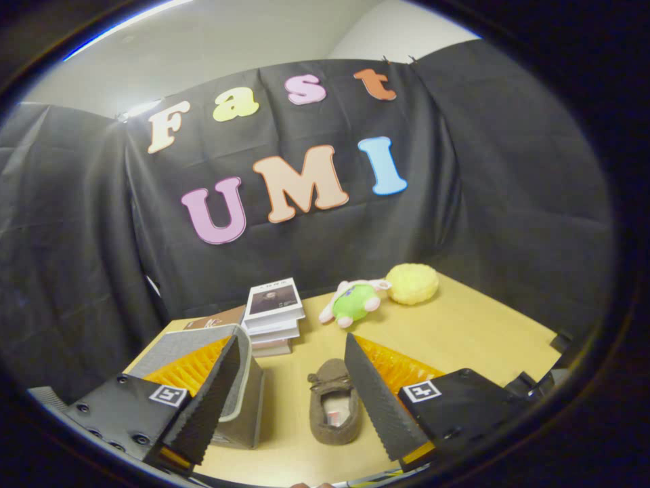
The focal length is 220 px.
<question>Estimate the camera's range to the yellow plush ball seen at <412, 283>. A rough figure will do.</question>
<answer>About 65 cm</answer>
<question>Between the yellow plush ball seen at <412, 283> and the wooden table seen at <466, 332>, how far is it? A rough figure will do.</question>
<answer>About 25 cm</answer>
<question>For pixel <375, 288> and the wooden table seen at <466, 332>, whose distance to the camera is larger?</question>
<answer>Pixel <375, 288></answer>
<question>What's the range from the camera to pixel <253, 238>? A rough figure will do.</question>
<answer>About 101 cm</answer>
<question>Which one is deeper in the image, pixel <480, 236> or pixel <150, 317>?</question>
<answer>Pixel <480, 236></answer>
